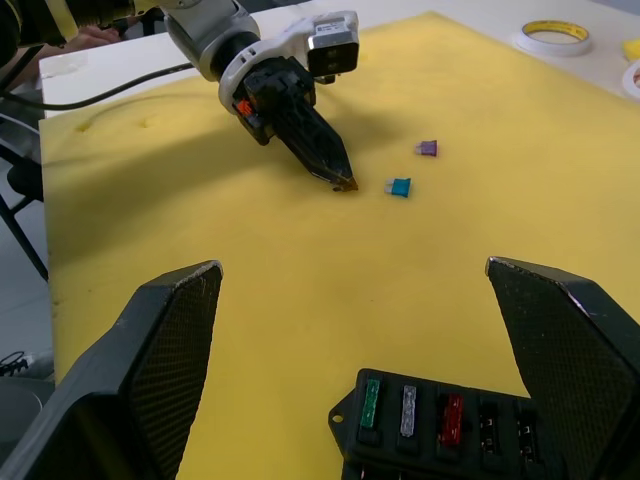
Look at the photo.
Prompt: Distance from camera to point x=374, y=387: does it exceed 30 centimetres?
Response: no

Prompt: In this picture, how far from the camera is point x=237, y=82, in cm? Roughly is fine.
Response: approx. 29 centimetres

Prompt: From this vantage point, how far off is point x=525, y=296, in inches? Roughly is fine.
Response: approx. 3 inches

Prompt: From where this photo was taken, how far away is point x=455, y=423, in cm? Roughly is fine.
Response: approx. 16 centimetres

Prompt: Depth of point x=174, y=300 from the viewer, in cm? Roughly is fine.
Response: approx. 7 centimetres

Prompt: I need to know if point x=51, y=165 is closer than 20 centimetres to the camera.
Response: no

